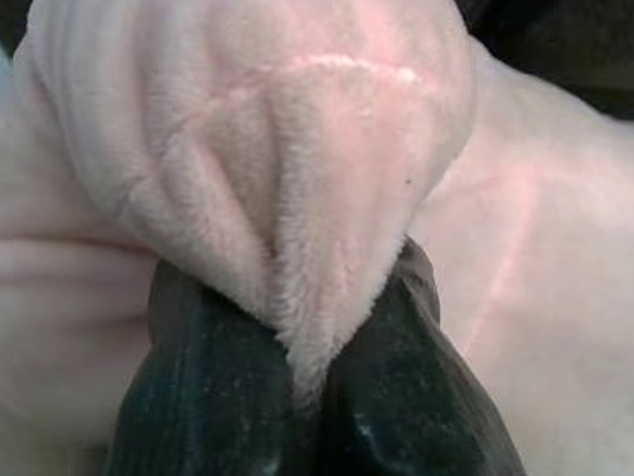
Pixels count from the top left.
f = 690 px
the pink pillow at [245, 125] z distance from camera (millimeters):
64
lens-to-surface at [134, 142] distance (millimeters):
67
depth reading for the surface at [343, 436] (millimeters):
61
